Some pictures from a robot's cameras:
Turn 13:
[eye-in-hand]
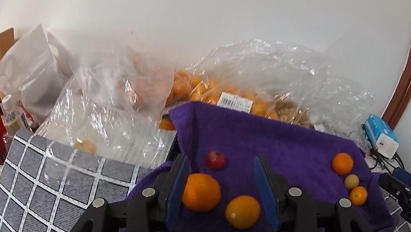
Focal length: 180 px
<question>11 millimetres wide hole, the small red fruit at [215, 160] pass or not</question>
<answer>Nope</answer>
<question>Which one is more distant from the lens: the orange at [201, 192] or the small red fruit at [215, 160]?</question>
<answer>The small red fruit</answer>
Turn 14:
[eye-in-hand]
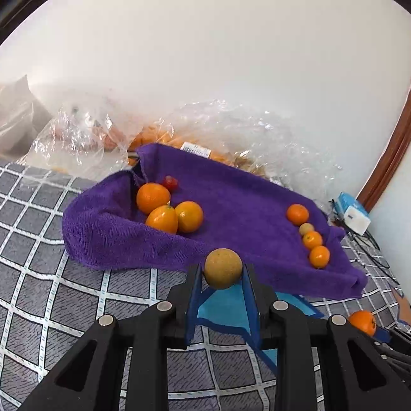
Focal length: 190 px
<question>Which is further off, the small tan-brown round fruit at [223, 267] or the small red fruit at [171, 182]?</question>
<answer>The small red fruit</answer>
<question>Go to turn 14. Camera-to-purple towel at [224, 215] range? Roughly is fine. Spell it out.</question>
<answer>Two hundred sixty-five millimetres</answer>
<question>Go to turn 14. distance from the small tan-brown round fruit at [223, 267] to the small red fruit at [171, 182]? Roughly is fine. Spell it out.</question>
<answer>One hundred seventy-one millimetres</answer>
